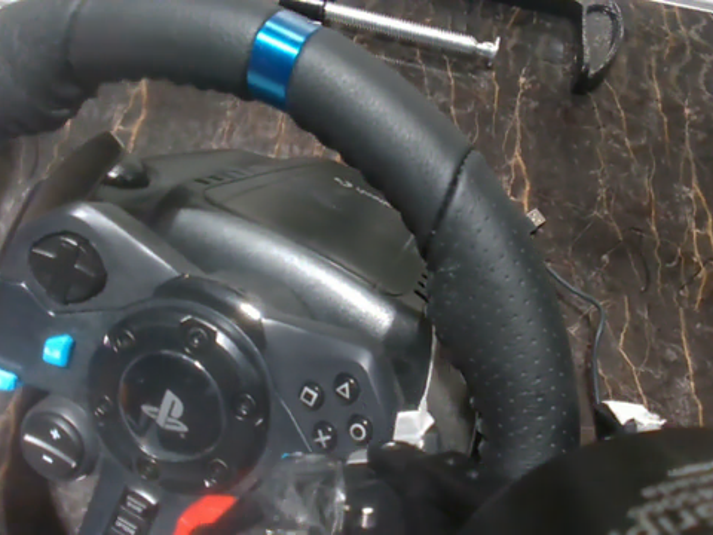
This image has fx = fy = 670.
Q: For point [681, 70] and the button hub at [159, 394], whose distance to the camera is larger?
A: point [681, 70]
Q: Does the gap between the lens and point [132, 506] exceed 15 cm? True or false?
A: true
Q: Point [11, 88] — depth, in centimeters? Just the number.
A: 21.3
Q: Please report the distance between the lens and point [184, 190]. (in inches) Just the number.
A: 12.0
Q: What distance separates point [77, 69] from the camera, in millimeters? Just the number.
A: 209
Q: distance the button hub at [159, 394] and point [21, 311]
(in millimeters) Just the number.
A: 59
